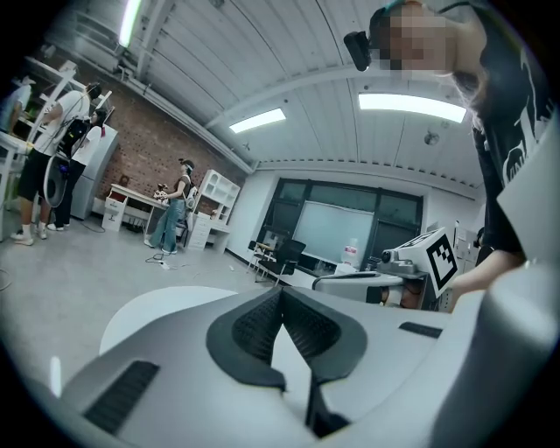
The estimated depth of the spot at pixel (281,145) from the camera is 2.82 m.
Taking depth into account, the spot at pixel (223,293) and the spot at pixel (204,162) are 3.54 m apart.
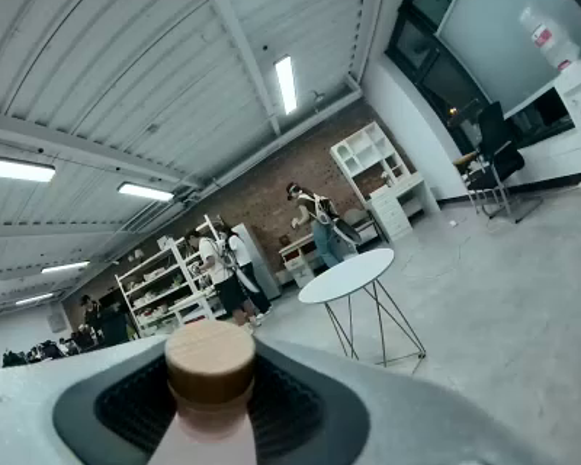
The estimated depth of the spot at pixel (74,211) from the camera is 2.46 m.
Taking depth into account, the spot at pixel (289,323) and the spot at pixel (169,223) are 3.78 m apart.
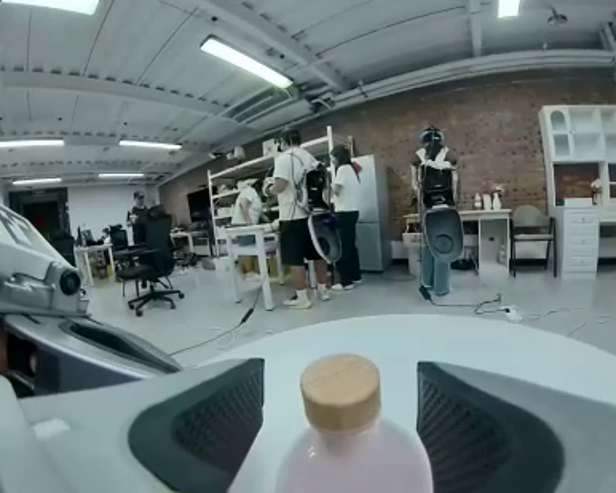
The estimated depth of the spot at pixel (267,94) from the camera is 3.27 m.
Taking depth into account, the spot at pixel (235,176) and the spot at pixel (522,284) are 4.90 m apart.
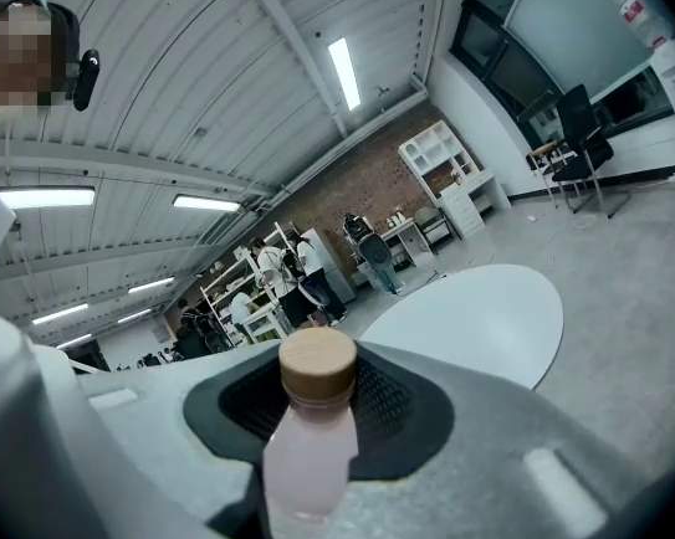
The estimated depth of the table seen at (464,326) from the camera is 0.36 m.
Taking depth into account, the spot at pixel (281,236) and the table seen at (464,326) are 3.75 m apart.
